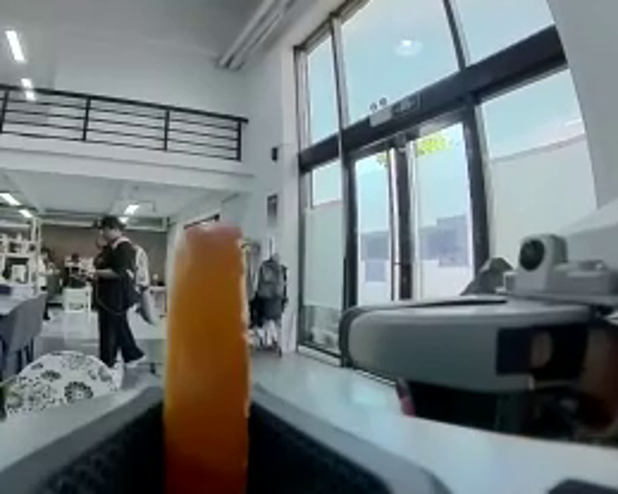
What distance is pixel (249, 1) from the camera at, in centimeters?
486.7
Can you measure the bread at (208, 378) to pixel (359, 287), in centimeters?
395.7
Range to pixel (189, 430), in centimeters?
8.7
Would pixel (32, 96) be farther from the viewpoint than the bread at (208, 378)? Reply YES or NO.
YES
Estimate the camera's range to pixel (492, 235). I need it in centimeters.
282.5
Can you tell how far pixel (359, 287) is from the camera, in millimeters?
3984
